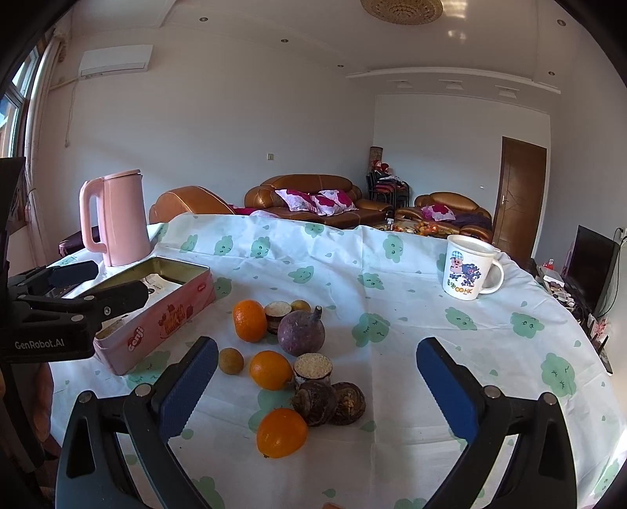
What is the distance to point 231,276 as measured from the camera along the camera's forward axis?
1.334 ft

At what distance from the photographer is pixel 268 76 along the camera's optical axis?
2333 mm

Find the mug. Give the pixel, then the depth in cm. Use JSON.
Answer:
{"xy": [468, 272], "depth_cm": 34.4}

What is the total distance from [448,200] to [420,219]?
0.774 meters

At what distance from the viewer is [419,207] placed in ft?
11.601

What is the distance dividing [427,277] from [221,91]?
289.4 cm

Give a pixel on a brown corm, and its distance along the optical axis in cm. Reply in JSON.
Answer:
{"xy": [314, 403], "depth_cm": 15.5}

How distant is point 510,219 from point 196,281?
4.491m

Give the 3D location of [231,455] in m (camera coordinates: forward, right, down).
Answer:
(0.131, -0.064, 0.138)

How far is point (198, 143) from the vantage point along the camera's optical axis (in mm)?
2108

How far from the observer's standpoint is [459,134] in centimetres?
318.4

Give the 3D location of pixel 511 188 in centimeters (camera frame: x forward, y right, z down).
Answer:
(288.5, 328.3, -136.5)

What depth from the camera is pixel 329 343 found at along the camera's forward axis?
0.264 meters

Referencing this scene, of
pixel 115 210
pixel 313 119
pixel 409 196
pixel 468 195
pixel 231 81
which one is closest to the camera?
pixel 115 210

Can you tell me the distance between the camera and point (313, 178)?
3.226 meters

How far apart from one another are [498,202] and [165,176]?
476.5cm

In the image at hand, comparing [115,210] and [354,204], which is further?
[354,204]

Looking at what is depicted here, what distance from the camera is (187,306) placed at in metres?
0.278

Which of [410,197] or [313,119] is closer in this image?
[313,119]
